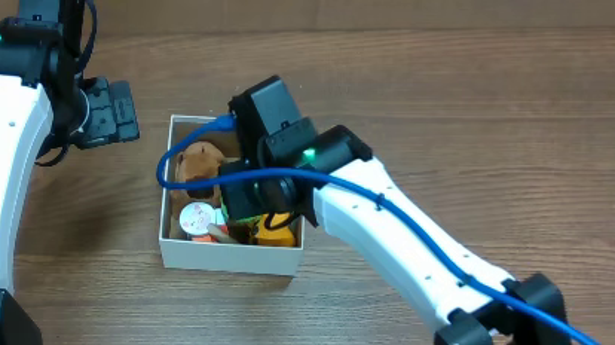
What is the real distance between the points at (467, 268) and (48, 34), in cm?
38.0
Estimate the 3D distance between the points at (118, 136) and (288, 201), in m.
0.227
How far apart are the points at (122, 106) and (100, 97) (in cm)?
2.9
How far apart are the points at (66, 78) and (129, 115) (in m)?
0.165
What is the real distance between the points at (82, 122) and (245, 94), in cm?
17.6
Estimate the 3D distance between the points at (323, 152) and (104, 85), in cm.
27.0
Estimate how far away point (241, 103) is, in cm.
67.2
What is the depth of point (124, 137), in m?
0.750
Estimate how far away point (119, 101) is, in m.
0.753
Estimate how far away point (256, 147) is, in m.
0.684
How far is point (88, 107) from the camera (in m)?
0.715
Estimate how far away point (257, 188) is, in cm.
73.2
